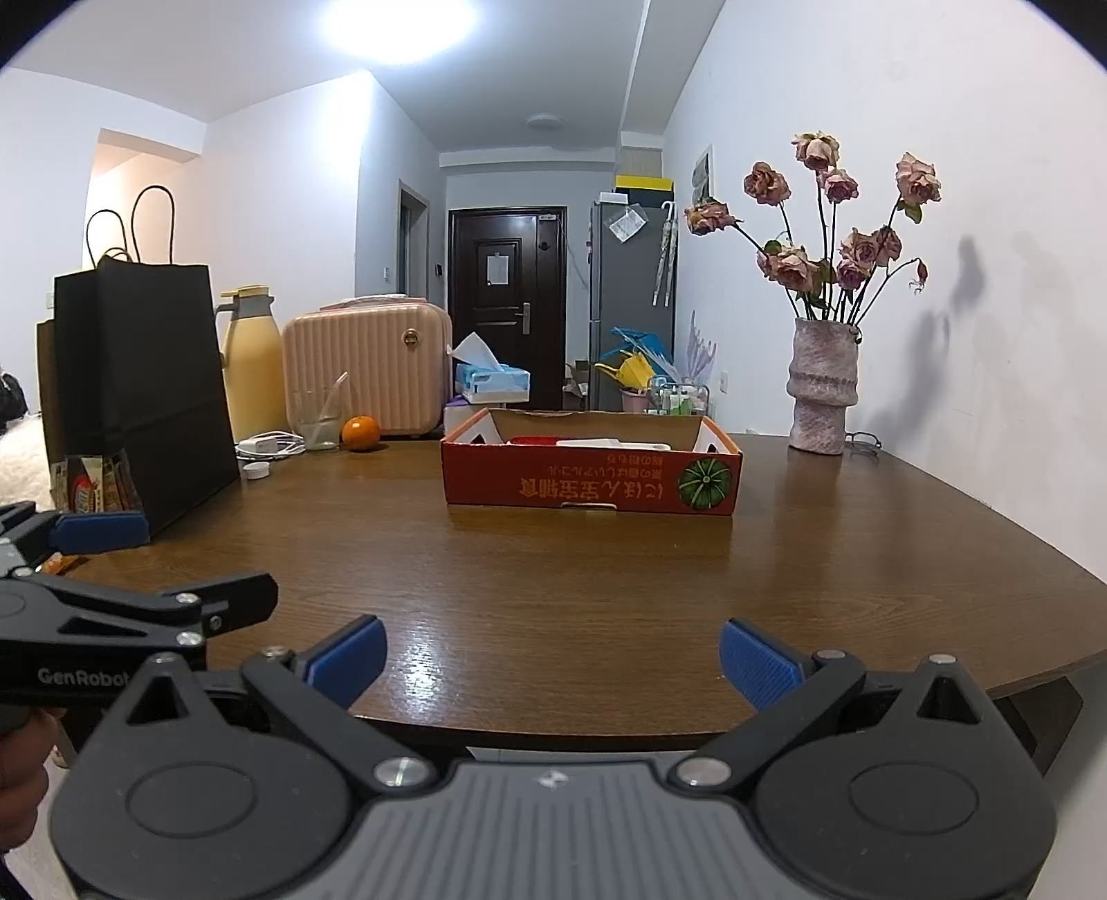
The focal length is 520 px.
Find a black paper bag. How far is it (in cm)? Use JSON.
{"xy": [136, 345], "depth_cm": 41.9}
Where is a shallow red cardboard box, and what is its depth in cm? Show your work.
Pixel: (486, 470)
Edge pixels: (442, 454), (740, 467)
Apparent span = sqrt((740 - 442)**2 + (467 - 454)**2) = 298 px
Physical span ~ 32.2 cm
Distance from the camera = focal length * physical span / apparent span = 520 * 32.2 / 298 = 56.2 cm
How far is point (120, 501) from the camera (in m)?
0.415
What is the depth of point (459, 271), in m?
4.728
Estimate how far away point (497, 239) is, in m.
4.619
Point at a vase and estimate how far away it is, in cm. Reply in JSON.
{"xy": [824, 348], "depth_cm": 77.2}
